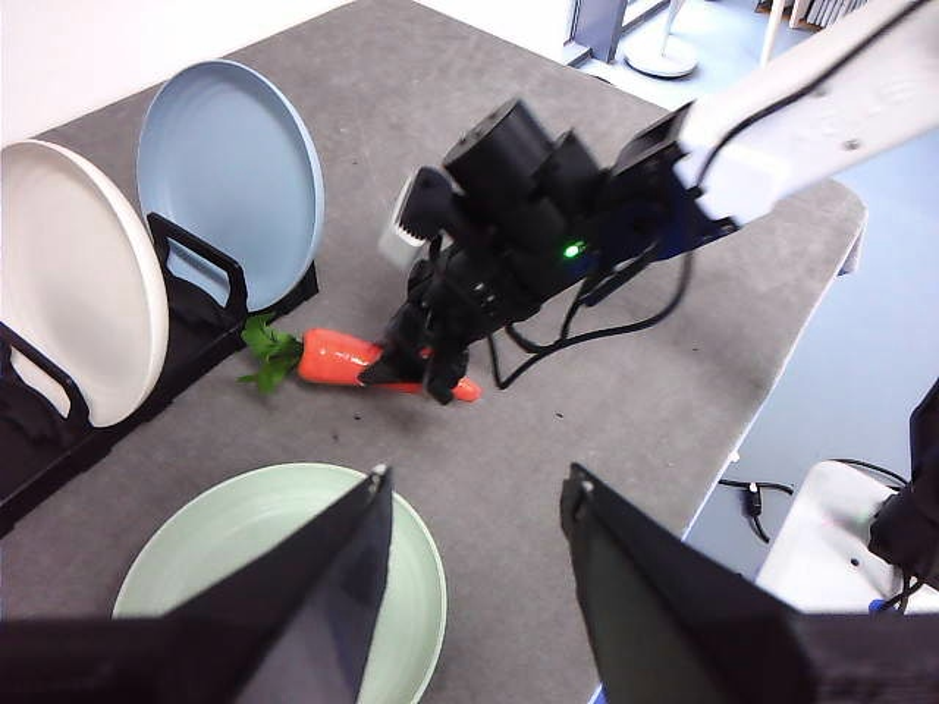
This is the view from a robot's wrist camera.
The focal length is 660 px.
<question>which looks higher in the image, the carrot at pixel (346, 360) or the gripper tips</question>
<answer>the carrot at pixel (346, 360)</answer>
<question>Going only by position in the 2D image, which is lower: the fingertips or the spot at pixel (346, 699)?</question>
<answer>the spot at pixel (346, 699)</answer>
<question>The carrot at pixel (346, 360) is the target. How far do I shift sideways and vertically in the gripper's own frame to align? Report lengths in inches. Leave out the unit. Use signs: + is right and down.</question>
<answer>(-4.2, 4.8)</answer>
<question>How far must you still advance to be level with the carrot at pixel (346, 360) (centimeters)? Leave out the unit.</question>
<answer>38.5</answer>
